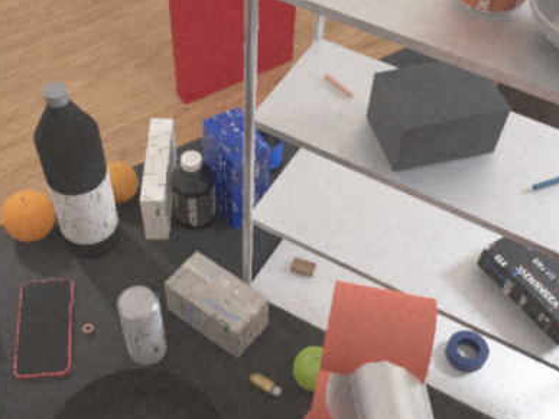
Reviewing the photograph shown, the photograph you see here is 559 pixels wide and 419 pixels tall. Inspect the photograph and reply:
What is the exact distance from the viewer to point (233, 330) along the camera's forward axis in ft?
3.345

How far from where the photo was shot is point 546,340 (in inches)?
35.34

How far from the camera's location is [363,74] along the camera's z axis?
90.5 cm

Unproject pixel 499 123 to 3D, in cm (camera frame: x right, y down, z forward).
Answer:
(22.4, -8.8, 79.7)

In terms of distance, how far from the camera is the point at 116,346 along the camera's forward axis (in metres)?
1.075

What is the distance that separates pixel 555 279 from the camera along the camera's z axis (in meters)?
0.908

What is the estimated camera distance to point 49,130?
0.972m

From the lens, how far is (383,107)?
0.804 meters

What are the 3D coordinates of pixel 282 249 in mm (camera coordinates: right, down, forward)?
(4, 62, 1181)

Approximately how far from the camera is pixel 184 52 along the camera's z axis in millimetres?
2285

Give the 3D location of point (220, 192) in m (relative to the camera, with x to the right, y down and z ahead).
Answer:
(-0.094, -0.026, 1.199)

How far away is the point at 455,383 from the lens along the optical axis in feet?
3.453
